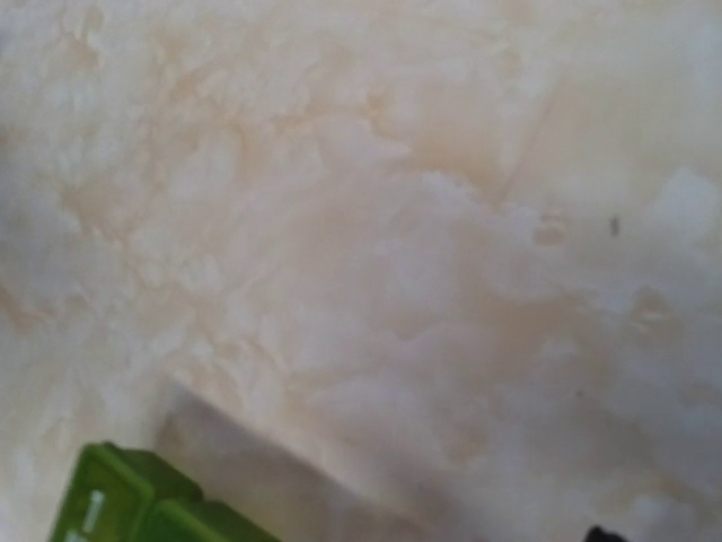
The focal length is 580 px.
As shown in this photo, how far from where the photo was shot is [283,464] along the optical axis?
5.50 inches

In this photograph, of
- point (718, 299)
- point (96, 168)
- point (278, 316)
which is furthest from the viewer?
point (96, 168)

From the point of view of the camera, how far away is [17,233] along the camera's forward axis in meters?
0.224

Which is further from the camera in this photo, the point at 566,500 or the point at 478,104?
the point at 478,104

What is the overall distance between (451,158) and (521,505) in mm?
85

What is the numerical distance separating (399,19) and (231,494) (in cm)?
14.4

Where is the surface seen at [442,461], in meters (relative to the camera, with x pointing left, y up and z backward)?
(-0.019, -0.042, -0.123)

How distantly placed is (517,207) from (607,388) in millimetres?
47

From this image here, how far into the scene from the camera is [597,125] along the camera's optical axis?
0.131 meters

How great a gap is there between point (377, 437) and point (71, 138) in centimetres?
18.3

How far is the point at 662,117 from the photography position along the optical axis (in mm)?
124

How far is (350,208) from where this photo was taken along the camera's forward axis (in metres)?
0.154

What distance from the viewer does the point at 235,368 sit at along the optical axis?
155 mm

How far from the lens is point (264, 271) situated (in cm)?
16.0

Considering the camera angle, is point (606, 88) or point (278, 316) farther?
point (278, 316)

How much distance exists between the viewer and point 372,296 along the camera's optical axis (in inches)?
5.63

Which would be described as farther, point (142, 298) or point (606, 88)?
point (142, 298)

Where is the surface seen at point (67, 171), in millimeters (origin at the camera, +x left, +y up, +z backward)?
(118, 41, -220)

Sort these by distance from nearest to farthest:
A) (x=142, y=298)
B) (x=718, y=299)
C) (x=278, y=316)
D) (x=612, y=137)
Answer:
(x=718, y=299), (x=612, y=137), (x=278, y=316), (x=142, y=298)

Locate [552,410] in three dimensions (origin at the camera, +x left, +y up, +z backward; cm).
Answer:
(-4.2, -2.9, -11.7)

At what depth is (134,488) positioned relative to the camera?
0.127m

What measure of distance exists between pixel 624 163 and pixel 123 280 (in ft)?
0.507

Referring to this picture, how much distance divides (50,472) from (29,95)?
18.5cm
